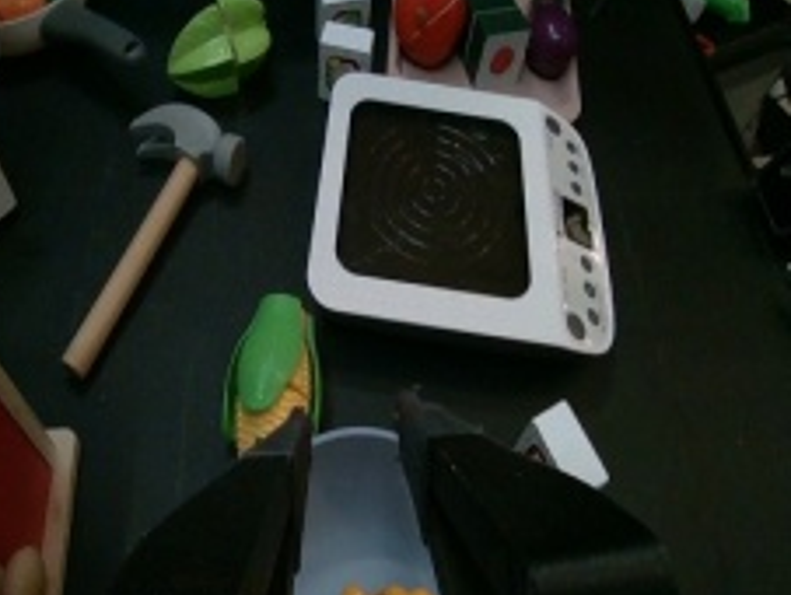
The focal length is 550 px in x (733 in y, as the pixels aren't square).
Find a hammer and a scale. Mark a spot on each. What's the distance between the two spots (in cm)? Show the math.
Hammer: at (148, 222), depth ~ 32.4 cm
Scale: at (463, 211), depth ~ 31.2 cm
Gap across the image ~ 18.4 cm
Depth gap = 32.4 - 31.2 = 1.2 cm
Distance = sqrt(gap across the image**2 + depth gap**2) = sqrt(18.4**2 + 1.2**2) = 18.4 cm
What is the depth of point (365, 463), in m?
0.244
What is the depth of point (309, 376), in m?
0.270
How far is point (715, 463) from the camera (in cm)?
29.6
